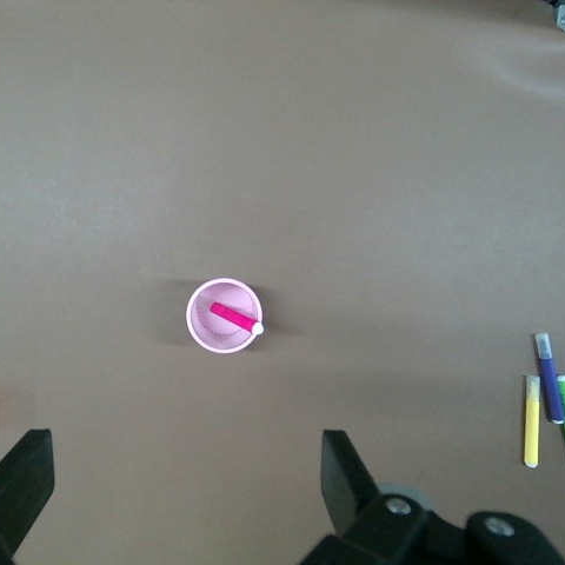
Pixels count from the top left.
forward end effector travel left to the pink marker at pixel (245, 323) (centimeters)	38.4
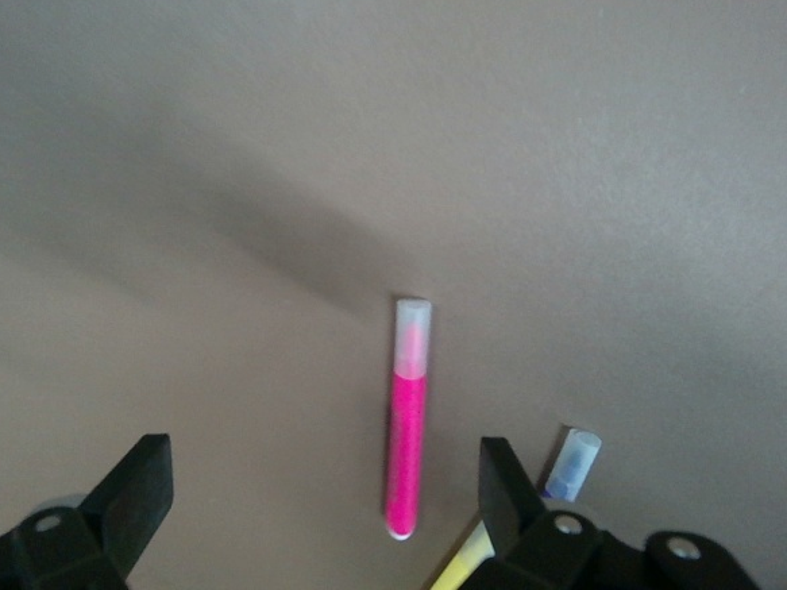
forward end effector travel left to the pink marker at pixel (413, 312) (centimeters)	8.1
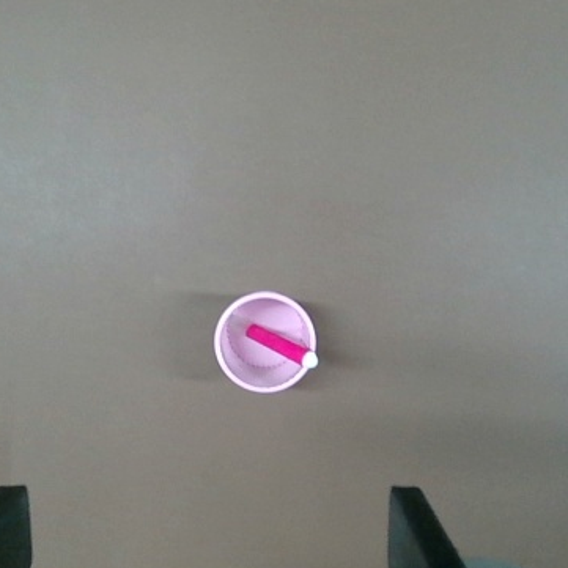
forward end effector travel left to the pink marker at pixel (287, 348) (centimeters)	38.8
